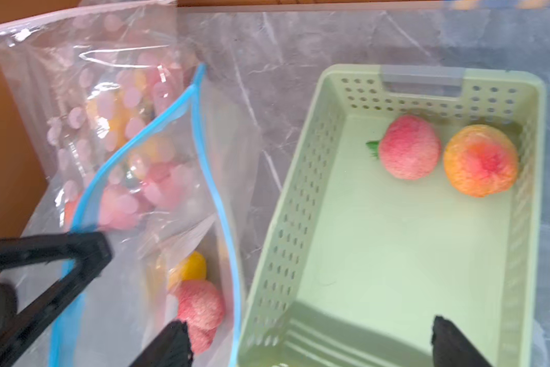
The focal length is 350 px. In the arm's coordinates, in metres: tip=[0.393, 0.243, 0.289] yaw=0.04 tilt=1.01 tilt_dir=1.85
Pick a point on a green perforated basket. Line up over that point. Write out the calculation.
Green perforated basket: at (291, 204)
Spot straight below the gripper: (416, 345)
Gap right in the image ≈ -0.098 m
Gap up in the image ≈ 0.115 m
Image right, in the arm's axes = (cos(yaw), sin(yaw)) = (cos(0.04), sin(0.04)) = (0.999, 0.040)
Image up, in the arm's axes = (-sin(yaw), cos(yaw)) = (-0.040, 0.999)
Move = gap right × image right + gap up × image up = -0.098 × (0.999, 0.040) + 0.115 × (-0.040, 0.999) = (-0.103, 0.111) m
New position = tip + move = (0.393, 0.243) + (-0.103, 0.111) = (0.290, 0.354) m
Distance to move = √((-0.103)² + 0.111²) = 0.151 m
Lined up before moving (within 0.02 m)? 0.151 ≥ 0.02, so no
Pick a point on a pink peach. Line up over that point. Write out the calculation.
Pink peach: at (199, 304)
Spot straight below the gripper: (416, 345)
Gap right in the image ≈ -0.208 m
Gap up in the image ≈ 0.034 m
Image right, in the arm's axes = (cos(yaw), sin(yaw)) = (cos(0.04), sin(0.04)) = (0.999, 0.040)
Image up, in the arm's axes = (-sin(yaw), cos(yaw)) = (-0.040, 0.999)
Move = gap right × image right + gap up × image up = -0.208 × (0.999, 0.040) + 0.034 × (-0.040, 0.999) = (-0.209, 0.026) m
New position = tip + move = (0.393, 0.243) + (-0.209, 0.026) = (0.184, 0.269) m
Distance to move = √((-0.209)² + 0.026²) = 0.211 m
Lined up before moving (within 0.02 m)? 0.211 ≥ 0.02, so no
